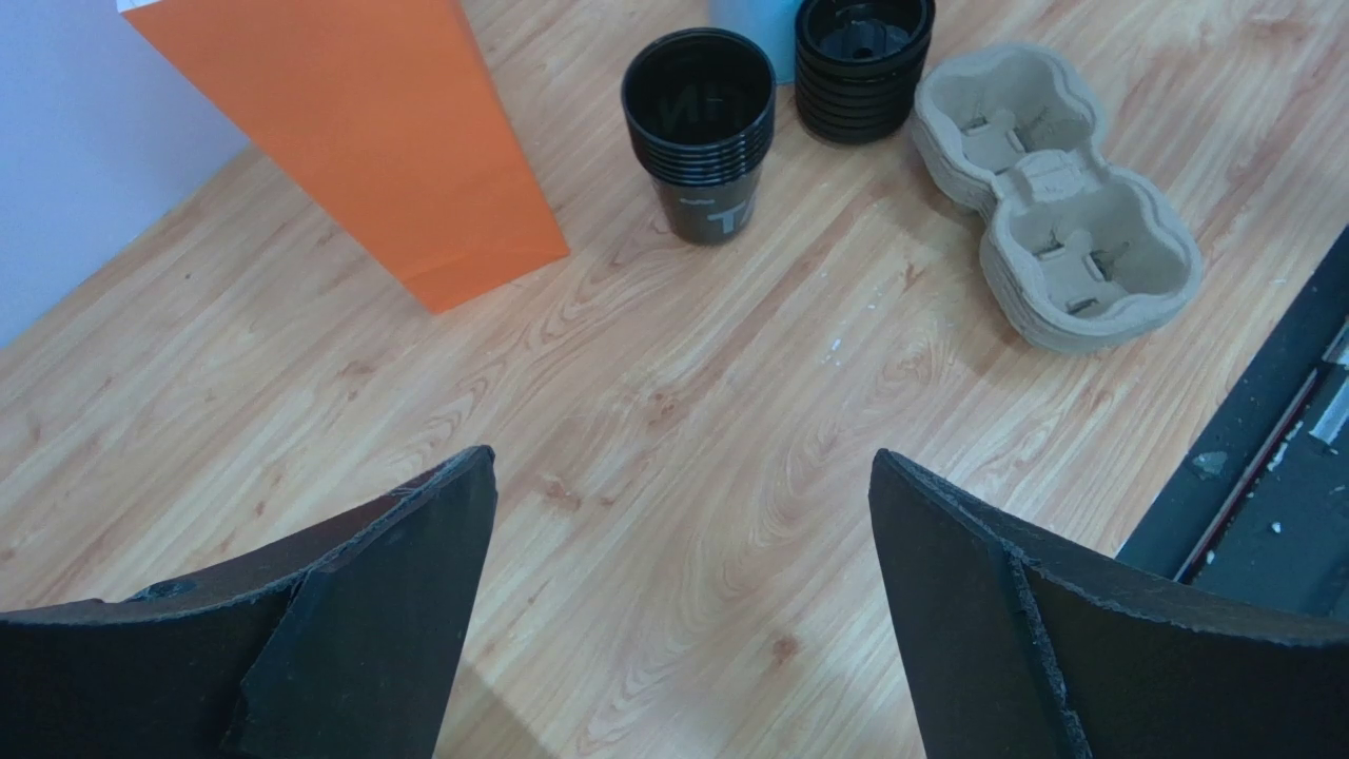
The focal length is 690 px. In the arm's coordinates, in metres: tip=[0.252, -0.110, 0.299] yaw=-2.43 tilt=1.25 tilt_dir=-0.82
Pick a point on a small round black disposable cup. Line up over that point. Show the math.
Small round black disposable cup: pixel (700, 91)
Spot straight below the gripper: (741, 591)
Error right in the image ≈ -0.014 m
Error up in the image ≈ 0.300 m
Image right, in the arm's axes = (cos(yaw), sin(yaw)) = (cos(-2.43), sin(-2.43)) = (-0.757, -0.653)
Image up, in the arm's axes = (-sin(yaw), cos(yaw)) = (0.653, -0.757)
Move = error right × image right + error up × image up = -0.014 × (-0.757, -0.653) + 0.300 × (0.653, -0.757) = (0.206, -0.218) m
Target = tip + move = (0.252, -0.110) + (0.206, -0.218) = (0.458, -0.328) m
Distance to move = √(0.206² + (-0.218)²) = 0.300 m
Lined up before moving (within 0.02 m)? 0.300 ≥ 0.02, so no
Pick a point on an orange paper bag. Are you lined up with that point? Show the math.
Orange paper bag: pixel (349, 80)
Spot straight below the gripper: (741, 591)
Error right in the image ≈ -0.167 m
Error up in the image ≈ 0.209 m
Image right, in the arm's axes = (cos(yaw), sin(yaw)) = (cos(-2.43), sin(-2.43)) = (-0.757, -0.653)
Image up, in the arm's axes = (-sin(yaw), cos(yaw)) = (0.653, -0.757)
Move = error right × image right + error up × image up = -0.167 × (-0.757, -0.653) + 0.209 × (0.653, -0.757) = (0.263, -0.049) m
Target = tip + move = (0.252, -0.110) + (0.263, -0.049) = (0.515, -0.159) m
Distance to move = √(0.263² + (-0.049)²) = 0.268 m
Lined up (within 0.02 m)? 0.268 ≥ 0.02, so no
